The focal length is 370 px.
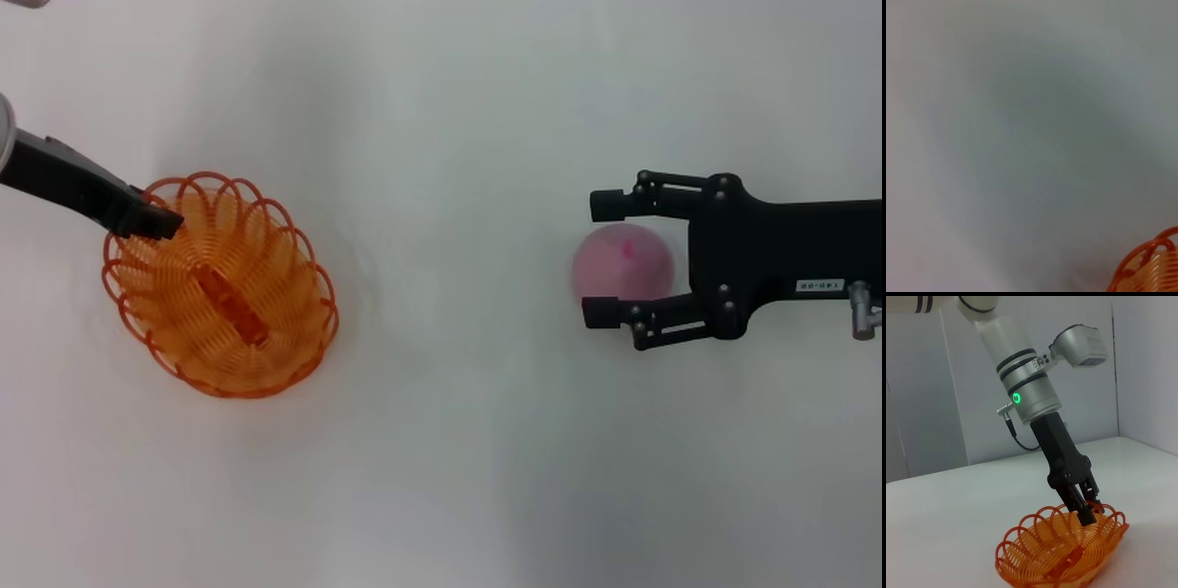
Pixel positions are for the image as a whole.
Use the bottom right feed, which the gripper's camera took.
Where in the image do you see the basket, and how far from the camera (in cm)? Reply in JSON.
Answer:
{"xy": [1063, 554], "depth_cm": 43.8}

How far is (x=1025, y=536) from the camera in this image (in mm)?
452

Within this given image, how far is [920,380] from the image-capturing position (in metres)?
1.136

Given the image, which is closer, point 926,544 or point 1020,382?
point 1020,382

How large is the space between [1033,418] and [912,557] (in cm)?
25.1

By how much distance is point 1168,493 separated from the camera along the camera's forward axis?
592 millimetres

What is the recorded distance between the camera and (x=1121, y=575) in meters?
0.407

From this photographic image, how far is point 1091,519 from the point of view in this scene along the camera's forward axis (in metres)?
0.431

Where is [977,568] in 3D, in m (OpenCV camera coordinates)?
(-0.067, 0.155, 0.451)

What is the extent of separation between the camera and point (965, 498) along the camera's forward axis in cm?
67.2

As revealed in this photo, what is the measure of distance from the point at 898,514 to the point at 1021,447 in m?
0.353

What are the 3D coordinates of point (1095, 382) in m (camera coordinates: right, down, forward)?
(0.157, -0.147, 0.916)

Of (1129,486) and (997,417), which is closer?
(1129,486)

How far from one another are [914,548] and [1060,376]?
538 millimetres

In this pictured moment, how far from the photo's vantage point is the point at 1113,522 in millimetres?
444

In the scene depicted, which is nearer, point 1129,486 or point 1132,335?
point 1129,486

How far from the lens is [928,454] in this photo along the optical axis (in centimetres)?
120.0

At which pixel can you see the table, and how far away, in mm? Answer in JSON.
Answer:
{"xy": [945, 490], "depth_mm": 722}

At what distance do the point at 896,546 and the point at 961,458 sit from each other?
27.88 inches
